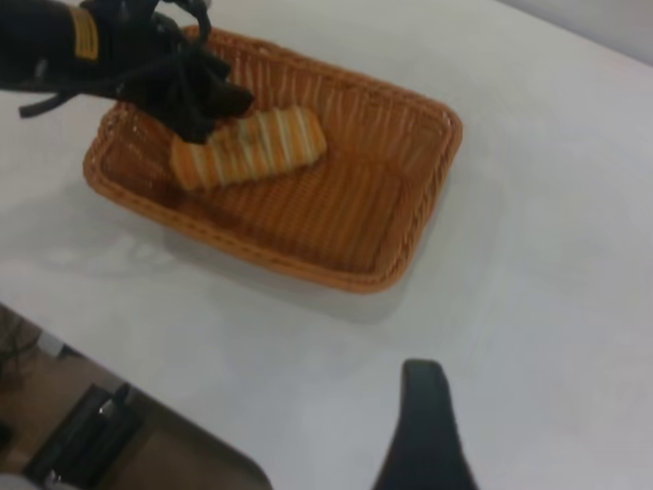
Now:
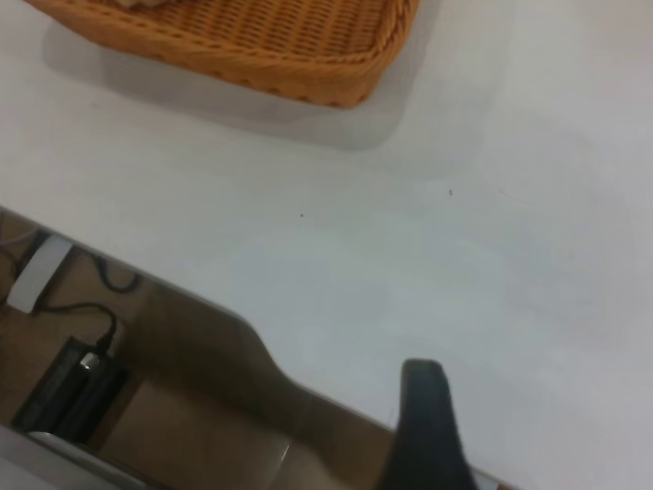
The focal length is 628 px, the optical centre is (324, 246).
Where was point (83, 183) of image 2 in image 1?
[139, 333]
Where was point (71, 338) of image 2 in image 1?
[93, 385]
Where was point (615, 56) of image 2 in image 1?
[583, 260]
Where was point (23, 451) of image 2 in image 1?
out of view
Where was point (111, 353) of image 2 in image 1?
[128, 402]
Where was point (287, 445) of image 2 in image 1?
out of view
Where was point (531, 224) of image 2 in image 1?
[499, 405]
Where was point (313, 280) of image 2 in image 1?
[318, 437]
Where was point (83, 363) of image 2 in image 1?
[101, 409]
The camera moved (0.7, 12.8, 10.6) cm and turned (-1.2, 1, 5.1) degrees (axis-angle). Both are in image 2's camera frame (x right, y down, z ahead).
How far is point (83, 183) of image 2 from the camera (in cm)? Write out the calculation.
In image 1: (139, 333)
Lens distortion: small
With the camera's turn undone = (139, 333) rotated by (1.2, -1, -5.1) degrees = (136, 337)
Disparity in y = 337 - 183 = 154 px
Pixels from centre = 337 - 246 = 91 px
Depth = (focal length * move down - pixels from centre * move ahead) / disparity = (628 * 12.8 - 91 * 10.6) / 154 = (8038.4 - 964.6) / 154 = 7073.8 / 154 = 45.9 cm
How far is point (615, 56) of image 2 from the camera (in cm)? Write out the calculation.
In image 1: (583, 260)
Lens distortion: small
With the camera's turn undone = (583, 260) rotated by (1.2, -1, -5.1) degrees = (570, 224)
Disparity in y = 224 - 56 = 168 px
Pixels from centre = 224 - 246 = -22 px
Depth = (focal length * move down - pixels from centre * move ahead) / disparity = (628 * 12.8 - (-22) * 10.6) / 168 = (8038.4 - (-233.2)) / 168 = 8271.6 / 168 = 49.2 cm
